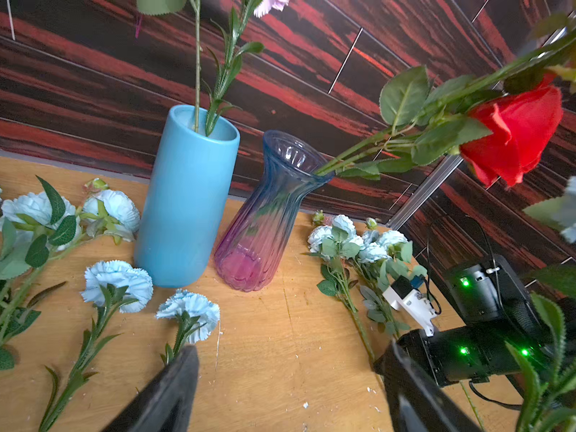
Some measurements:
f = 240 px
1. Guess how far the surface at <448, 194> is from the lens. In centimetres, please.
approximately 74.4 centimetres
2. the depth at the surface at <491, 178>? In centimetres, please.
approximately 19.2 centimetres
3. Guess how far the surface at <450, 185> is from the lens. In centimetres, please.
approximately 74.2 centimetres
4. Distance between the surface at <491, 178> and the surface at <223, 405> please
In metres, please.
approximately 0.332 metres
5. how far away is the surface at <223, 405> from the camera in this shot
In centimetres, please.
approximately 26.6 centimetres
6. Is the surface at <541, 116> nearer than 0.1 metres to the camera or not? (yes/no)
no
